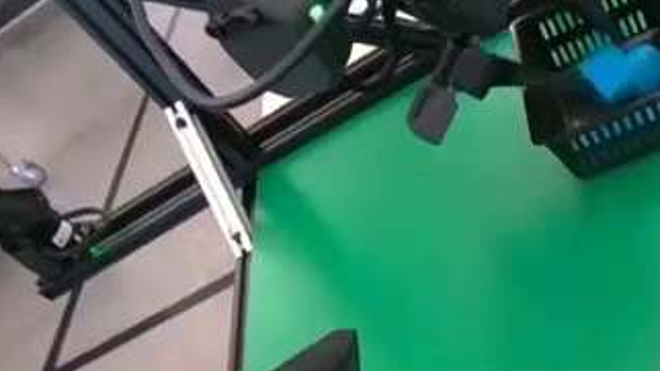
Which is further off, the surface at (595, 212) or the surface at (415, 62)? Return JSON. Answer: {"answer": "surface at (415, 62)"}
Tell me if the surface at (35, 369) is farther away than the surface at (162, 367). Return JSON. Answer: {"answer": true}
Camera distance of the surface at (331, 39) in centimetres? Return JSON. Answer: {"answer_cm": 35.5}
